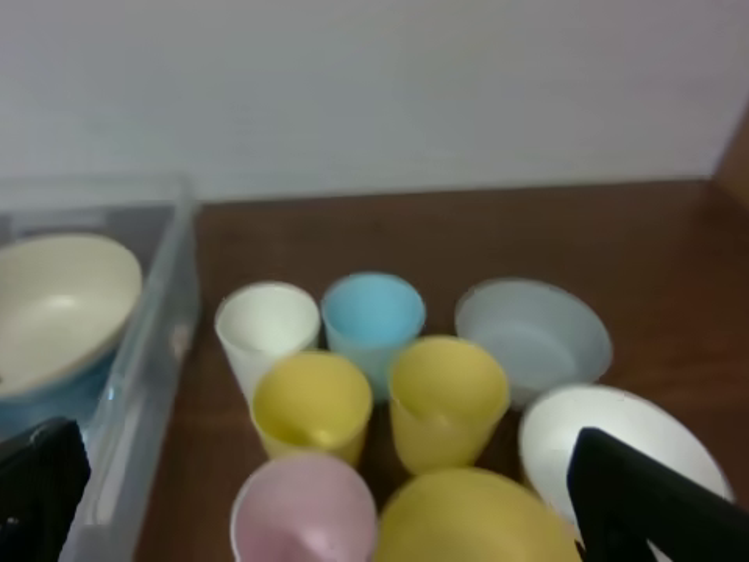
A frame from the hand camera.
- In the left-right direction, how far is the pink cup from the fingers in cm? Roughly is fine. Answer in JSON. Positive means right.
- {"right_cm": -1}
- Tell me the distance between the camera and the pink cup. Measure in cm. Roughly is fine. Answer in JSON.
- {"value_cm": 31}
